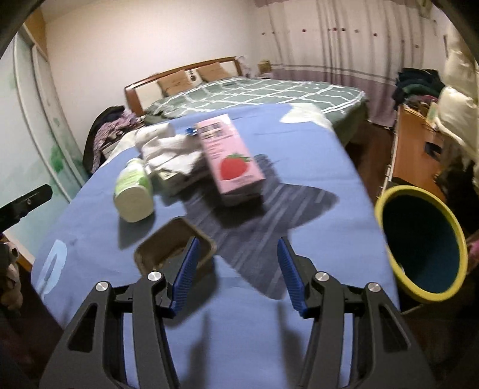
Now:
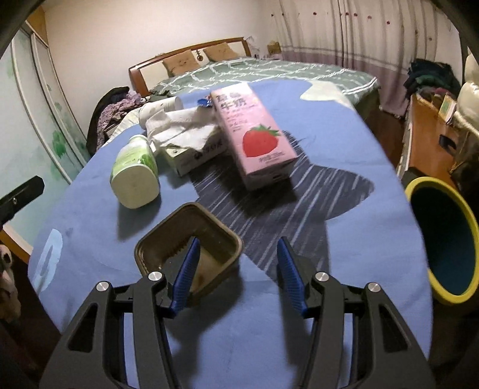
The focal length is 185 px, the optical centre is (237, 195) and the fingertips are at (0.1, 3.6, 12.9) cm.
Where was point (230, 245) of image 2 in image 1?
[206, 251]
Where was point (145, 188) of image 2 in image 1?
[143, 205]
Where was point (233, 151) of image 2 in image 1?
[213, 175]
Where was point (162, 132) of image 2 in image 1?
[156, 157]
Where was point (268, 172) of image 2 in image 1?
[241, 191]
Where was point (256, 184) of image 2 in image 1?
[233, 201]
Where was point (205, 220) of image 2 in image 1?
[192, 230]
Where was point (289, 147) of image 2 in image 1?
[257, 170]
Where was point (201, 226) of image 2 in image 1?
[187, 234]
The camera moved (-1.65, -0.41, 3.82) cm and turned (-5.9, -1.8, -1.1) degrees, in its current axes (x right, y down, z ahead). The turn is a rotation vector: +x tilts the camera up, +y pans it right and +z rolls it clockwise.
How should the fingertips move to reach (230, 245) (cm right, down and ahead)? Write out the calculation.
Match in image 1: (206, 251)
Lens distortion: small
Corrected for the turn = (206, 251) rotated by (5.9, 1.8, 1.1) degrees = (212, 230)
Disparity in x = 212 - 230 = -18 px
Pixels from centre = 212 - 237 = -25 px
Depth = (focal length * move right - pixels from centre * move ahead) / disparity = (185 * (-1.65) - (-25) * 3.82) / (-18) = (-305.25 - (-95.5)) / (-18) = -209.75 / (-18) = 11.7 cm
Right of the camera = (x - centre x) * depth / focal length = (230 - 237) * 11.7 / 185 = -0.4 cm
Down from the camera = (y - centre y) * depth / focal length = (245 - 195) * 11.7 / 185 = 3.2 cm
Offset = (right, down, depth) - fingertips = (-0.4, 3.2, 11.7) - (0.1, 3.6, 12.9) = (-0.5, -0.4, -1.2) cm
Between the fingers? yes
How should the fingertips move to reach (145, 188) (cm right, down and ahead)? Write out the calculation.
Match in image 1: (143, 205)
Lens distortion: small
Corrected for the turn = (143, 205) rotated by (5.9, 1.8, 1.1) degrees = (150, 184)
Disparity in x = 150 - 145 = 5 px, too small to triangulate
Depth ~ 17.5 cm
Right of the camera ~ -9.6 cm
Down from the camera ~ -0.7 cm
Offset = (right, down, depth) - fingertips = (-9.6, -0.7, 17.5) - (0.1, 3.6, 12.9) = (-9.7, -4.3, 4.6) cm
Between the fingers? no
